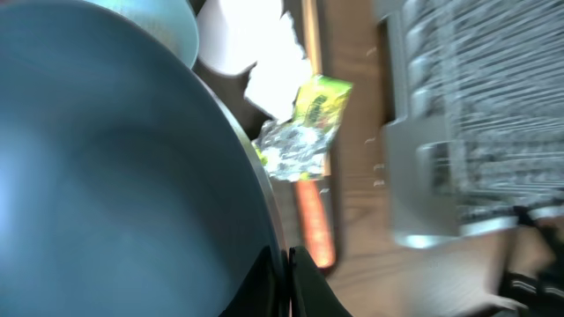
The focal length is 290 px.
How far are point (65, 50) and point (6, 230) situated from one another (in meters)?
0.088

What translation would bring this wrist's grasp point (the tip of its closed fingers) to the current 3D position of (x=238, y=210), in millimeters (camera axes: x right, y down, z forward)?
(-16, -15, 10)

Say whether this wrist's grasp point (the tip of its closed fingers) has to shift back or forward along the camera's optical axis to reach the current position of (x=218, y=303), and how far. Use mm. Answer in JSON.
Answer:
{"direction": "forward", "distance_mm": 23}

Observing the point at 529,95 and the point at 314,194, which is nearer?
the point at 314,194

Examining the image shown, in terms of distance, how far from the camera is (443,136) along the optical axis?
0.328 metres

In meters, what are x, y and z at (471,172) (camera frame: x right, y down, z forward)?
(0.300, 0.020, 0.454)

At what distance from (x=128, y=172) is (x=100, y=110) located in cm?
2.9

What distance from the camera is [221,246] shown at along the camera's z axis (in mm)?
113

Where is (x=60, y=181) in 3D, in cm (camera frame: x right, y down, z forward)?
(-10.2, 1.0, 12.8)

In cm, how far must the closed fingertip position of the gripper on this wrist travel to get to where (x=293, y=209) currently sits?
23.8

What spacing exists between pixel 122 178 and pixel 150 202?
0.055 feet

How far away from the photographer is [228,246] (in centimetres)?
11.2

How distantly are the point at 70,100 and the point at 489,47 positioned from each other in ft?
1.912

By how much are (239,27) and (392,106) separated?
24.4 centimetres

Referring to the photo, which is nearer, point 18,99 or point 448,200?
point 18,99

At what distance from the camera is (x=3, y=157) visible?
126mm

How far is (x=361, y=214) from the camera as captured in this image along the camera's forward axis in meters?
0.380

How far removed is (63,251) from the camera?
130 mm

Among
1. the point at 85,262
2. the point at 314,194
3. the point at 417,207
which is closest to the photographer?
the point at 85,262

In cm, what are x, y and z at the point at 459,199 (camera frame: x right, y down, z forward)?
(19.4, 4.4, 31.5)

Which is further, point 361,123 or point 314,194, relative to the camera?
point 361,123

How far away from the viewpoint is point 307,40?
350 mm

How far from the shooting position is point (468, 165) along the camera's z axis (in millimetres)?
452

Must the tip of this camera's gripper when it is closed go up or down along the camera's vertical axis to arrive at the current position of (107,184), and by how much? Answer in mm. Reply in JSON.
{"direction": "up", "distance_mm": 23}

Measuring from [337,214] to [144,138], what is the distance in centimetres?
27.1

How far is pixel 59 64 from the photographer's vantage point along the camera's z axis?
11.4cm

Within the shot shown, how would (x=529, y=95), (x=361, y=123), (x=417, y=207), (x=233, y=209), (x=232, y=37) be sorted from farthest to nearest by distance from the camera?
1. (x=529, y=95)
2. (x=361, y=123)
3. (x=417, y=207)
4. (x=232, y=37)
5. (x=233, y=209)
